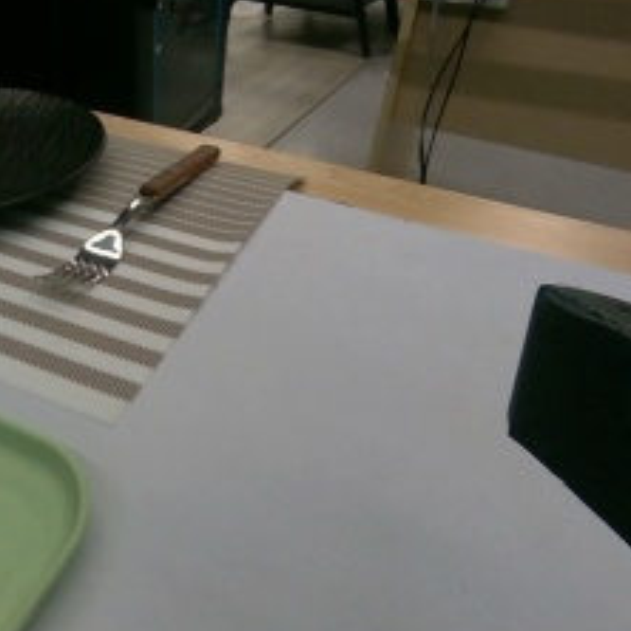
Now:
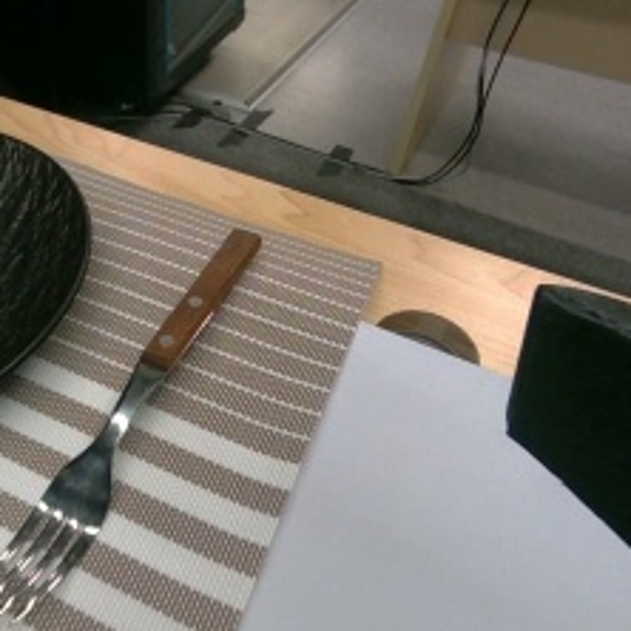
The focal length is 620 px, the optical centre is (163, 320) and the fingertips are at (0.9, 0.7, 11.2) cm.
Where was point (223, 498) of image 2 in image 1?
[191, 258]
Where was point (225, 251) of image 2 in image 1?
[196, 151]
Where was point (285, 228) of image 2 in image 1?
[240, 163]
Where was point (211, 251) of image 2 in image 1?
[187, 154]
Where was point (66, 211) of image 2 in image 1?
[89, 127]
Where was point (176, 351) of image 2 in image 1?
[161, 189]
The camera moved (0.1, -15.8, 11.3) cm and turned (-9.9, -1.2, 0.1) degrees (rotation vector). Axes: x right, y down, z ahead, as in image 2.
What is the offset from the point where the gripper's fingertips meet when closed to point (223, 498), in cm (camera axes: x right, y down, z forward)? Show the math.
Same point in image 1: (191, 258)
Lens distortion: small
Corrected for the turn = (191, 258) rotated by (9.9, 1.2, -0.1) degrees = (205, 147)
Disparity in y = 147 - 498 = -351 px
Pixels from centre = 147 - 320 = -173 px
Depth = (focal length * move down - pixels from centre * move ahead) / disparity = (620 * (-15.8) - (-173) * 11.3) / (-351) = (-9796 - (-1954.9)) / (-351) = -7841.1 / (-351) = 22.3 cm
Right of the camera = (x - centre x) * depth / focal length = (223 - 163) * 22.3 / 620 = 2.2 cm
Down from the camera = (y - centre y) * depth / focal length = (498 - 320) * 22.3 / 620 = 6.4 cm
Offset = (right, down, depth) - fingertips = (2.2, 6.4, 22.3) - (0.9, 0.7, 11.2) = (1.3, 5.7, 11.1) cm
Would the fingertips close on that exact spot? no
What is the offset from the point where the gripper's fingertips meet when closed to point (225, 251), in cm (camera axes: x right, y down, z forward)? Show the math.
Same point in image 1: (196, 151)
Lens distortion: small
Corrected for the turn = (196, 151) rotated by (9.9, 1.2, -0.1) degrees = (211, 29)
Disparity in y = 29 - 251 = -222 px
Pixels from centre = 29 - 320 = -291 px
Depth = (focal length * move down - pixels from centre * move ahead) / disparity = (620 * (-15.8) - (-291) * 11.3) / (-222) = (-9796 - (-3288.3)) / (-222) = -6507.7 / (-222) = 29.3 cm
Right of the camera = (x - centre x) * depth / focal length = (225 - 163) * 29.3 / 620 = 2.9 cm
Down from the camera = (y - centre y) * depth / focal length = (251 - 320) * 29.3 / 620 = -3.3 cm
Offset = (right, down, depth) - fingertips = (2.9, -3.3, 29.3) - (0.9, 0.7, 11.2) = (2.0, -4.0, 18.1) cm
Would the fingertips close on that exact spot? no
